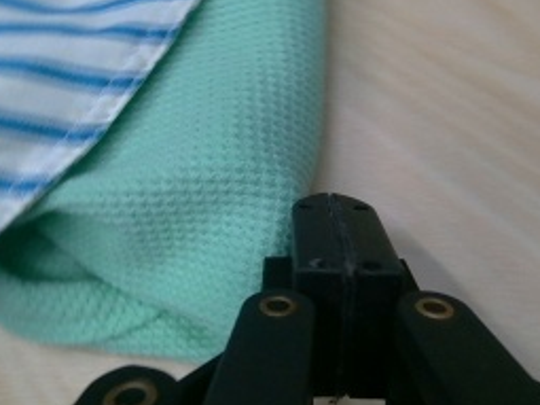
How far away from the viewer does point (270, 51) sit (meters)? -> 0.102
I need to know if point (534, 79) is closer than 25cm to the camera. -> Yes.
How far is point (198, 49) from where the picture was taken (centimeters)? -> 10.9
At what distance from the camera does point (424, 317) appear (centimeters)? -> 6.7
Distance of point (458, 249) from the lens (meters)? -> 0.114
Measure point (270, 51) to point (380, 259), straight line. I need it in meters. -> 0.054
